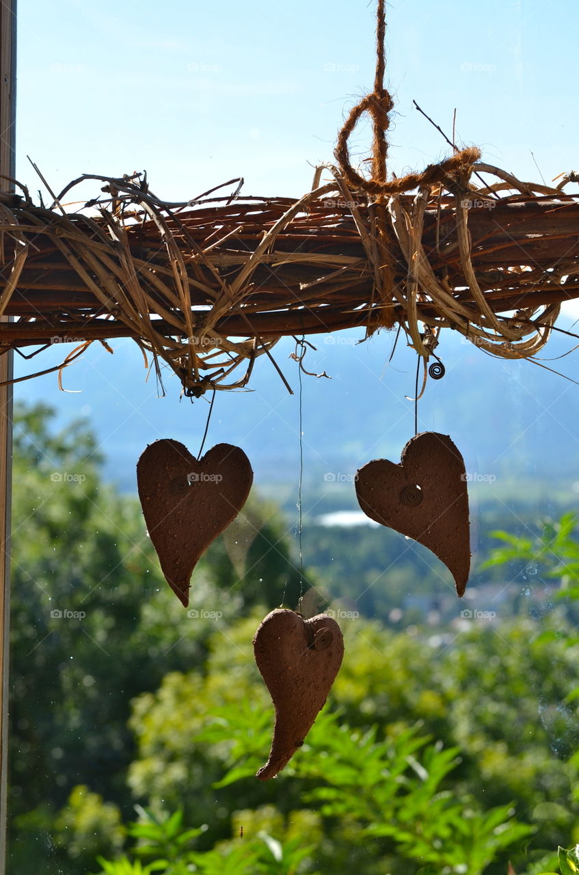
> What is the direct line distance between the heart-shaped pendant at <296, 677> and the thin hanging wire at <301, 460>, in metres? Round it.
Roughly 0.11 metres
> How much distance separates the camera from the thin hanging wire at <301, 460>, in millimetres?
Roughly 634 millimetres
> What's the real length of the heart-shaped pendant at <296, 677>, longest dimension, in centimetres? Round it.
Roughly 8 centimetres
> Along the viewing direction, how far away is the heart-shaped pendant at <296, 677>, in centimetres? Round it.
Roughly 59 centimetres
